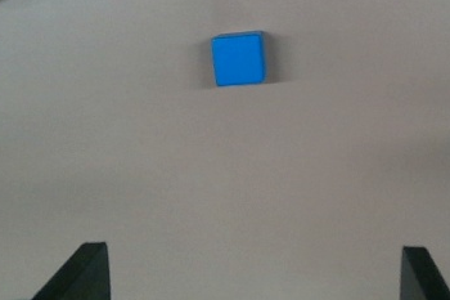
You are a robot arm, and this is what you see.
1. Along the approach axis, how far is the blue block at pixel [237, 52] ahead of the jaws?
13.5 inches.
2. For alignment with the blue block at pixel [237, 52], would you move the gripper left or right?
Left.
